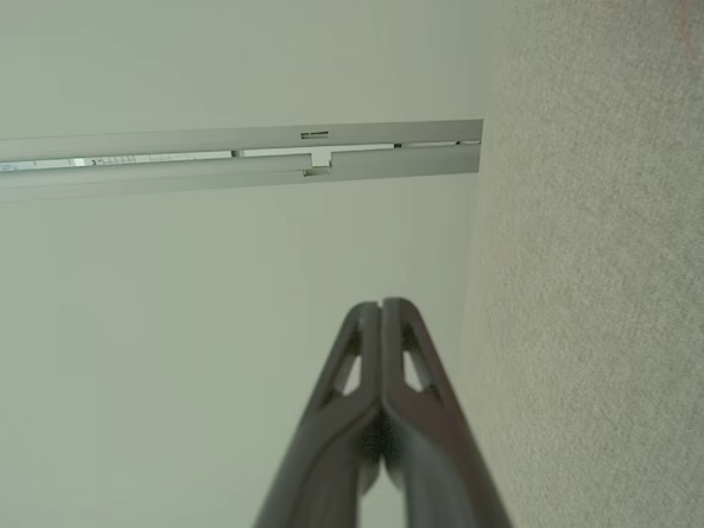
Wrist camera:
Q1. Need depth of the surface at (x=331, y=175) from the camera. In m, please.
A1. It's about 0.724 m away.

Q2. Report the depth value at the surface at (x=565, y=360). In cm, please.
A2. Its depth is about 29.6 cm.

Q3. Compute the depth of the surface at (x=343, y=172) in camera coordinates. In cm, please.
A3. Maybe 72.3 cm.

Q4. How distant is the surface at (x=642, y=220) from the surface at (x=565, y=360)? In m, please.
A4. Best guess: 0.100 m.

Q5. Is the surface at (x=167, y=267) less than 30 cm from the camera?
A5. No.

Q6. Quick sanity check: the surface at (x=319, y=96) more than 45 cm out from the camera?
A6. Yes.

